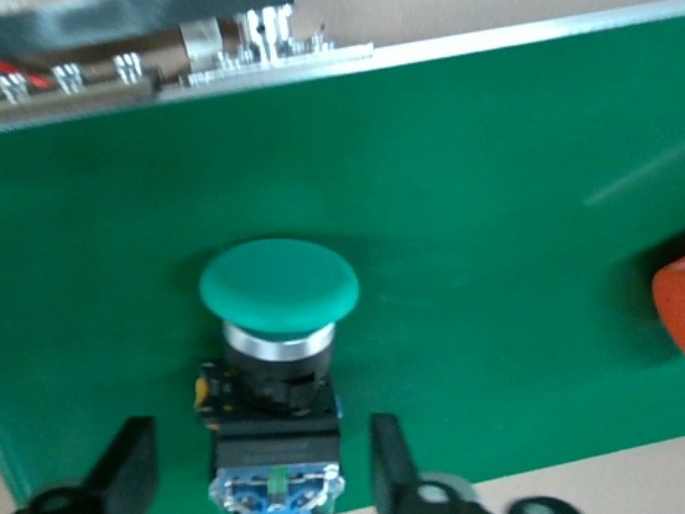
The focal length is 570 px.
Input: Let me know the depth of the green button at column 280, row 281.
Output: I'd estimate 0.147 meters.
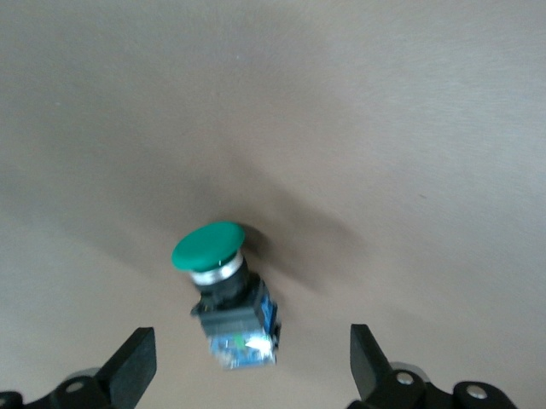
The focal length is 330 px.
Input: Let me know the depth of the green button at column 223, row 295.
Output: I'd estimate 0.174 meters.
